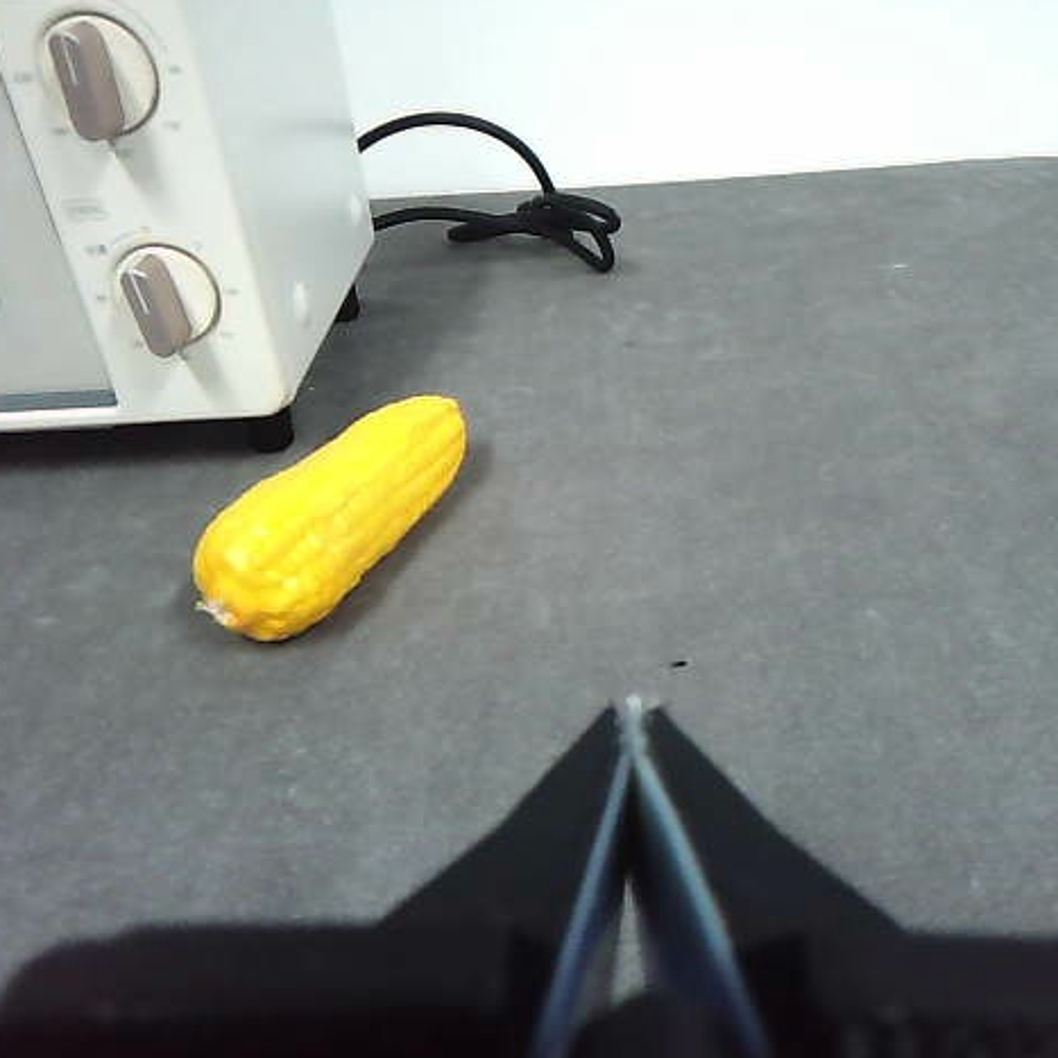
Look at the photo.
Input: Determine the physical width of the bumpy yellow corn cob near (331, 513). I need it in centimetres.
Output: Maybe 4.3 cm.
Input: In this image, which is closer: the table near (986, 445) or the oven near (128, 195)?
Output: I'd say the oven.
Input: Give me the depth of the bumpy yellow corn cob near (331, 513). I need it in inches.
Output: Its depth is about 12.9 in.
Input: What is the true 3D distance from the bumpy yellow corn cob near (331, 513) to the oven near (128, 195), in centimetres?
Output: It's about 13.4 cm.
